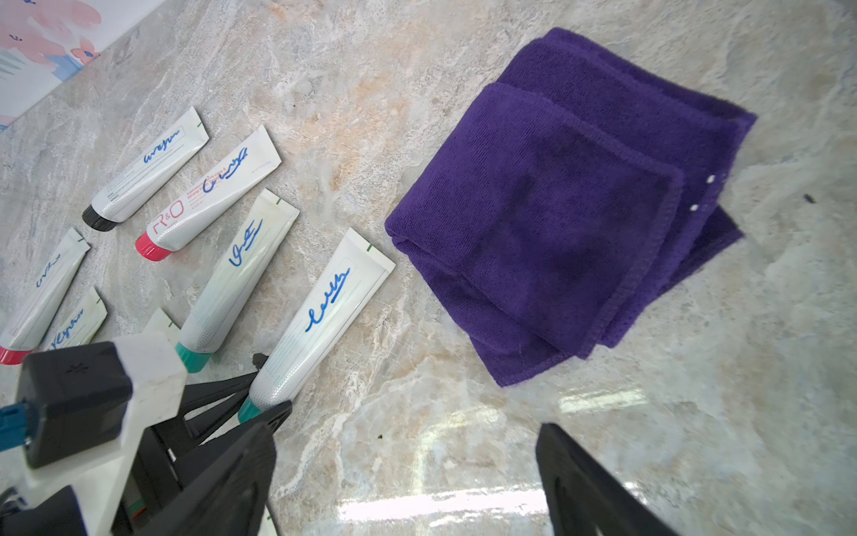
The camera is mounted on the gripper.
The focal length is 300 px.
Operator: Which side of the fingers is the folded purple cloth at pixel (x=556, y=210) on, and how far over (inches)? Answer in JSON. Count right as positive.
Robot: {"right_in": 3}
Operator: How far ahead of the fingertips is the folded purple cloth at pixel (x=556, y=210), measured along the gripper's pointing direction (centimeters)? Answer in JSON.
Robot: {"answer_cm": 11}
